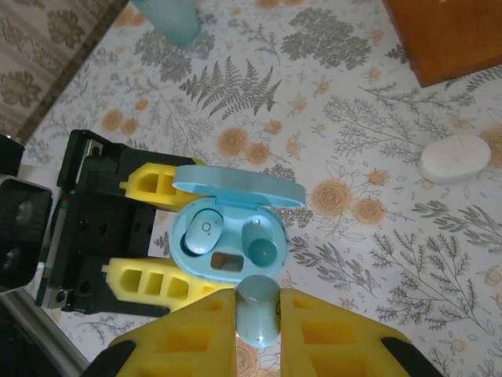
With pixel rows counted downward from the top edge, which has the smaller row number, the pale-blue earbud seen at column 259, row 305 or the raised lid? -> the raised lid
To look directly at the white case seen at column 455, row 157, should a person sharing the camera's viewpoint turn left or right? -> right
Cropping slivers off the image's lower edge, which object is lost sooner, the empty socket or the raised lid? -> the empty socket
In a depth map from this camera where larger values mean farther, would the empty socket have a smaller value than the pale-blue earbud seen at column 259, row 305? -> no
